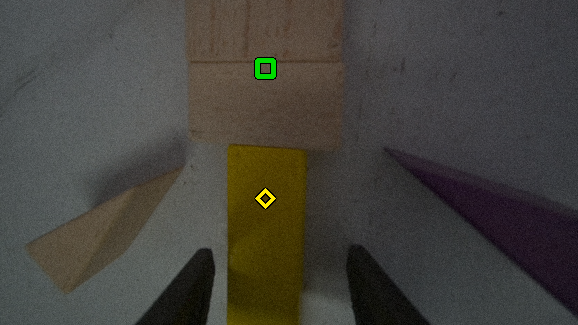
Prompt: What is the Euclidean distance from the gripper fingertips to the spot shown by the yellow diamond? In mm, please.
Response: Around 25 mm, I'd say.

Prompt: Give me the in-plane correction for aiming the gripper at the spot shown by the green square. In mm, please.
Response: Roughly 5 mm to the left and 68 mm up.

